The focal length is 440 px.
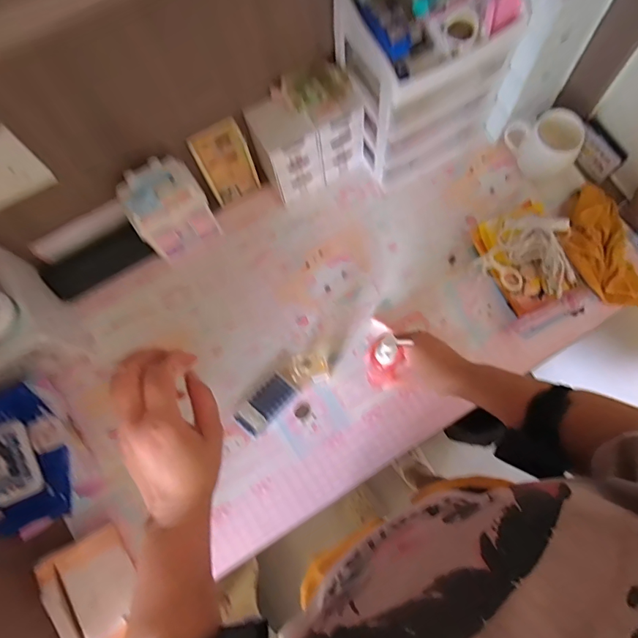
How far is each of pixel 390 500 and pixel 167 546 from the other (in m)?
1.094

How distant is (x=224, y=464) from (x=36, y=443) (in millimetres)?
244

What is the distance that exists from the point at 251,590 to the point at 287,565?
21.3 centimetres

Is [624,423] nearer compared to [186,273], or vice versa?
[624,423]

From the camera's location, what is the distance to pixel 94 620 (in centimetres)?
55.1

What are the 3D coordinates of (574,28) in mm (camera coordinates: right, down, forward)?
(359, -402, 624)

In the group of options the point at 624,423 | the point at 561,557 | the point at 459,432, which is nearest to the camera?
the point at 561,557

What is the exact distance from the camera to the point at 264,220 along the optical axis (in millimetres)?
764

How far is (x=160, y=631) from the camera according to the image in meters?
0.310

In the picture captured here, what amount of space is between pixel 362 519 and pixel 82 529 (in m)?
0.874

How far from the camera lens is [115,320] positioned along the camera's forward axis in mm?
738

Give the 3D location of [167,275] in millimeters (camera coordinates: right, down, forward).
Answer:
(-247, -67, 759)

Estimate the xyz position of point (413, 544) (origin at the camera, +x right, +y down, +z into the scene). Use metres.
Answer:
(0.067, 0.160, 0.288)

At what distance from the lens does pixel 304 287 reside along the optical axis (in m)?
0.731

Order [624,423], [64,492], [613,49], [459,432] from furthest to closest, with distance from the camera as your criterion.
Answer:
[459,432] > [613,49] > [64,492] > [624,423]

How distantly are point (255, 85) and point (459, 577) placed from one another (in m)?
0.661

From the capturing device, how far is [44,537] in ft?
2.005

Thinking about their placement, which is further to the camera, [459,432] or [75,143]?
[459,432]

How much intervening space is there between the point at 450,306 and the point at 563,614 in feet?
1.777

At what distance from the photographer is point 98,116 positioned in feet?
1.944

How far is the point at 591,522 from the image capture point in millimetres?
224

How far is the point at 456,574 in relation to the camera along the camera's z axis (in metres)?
0.236

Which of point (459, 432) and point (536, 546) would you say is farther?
point (459, 432)
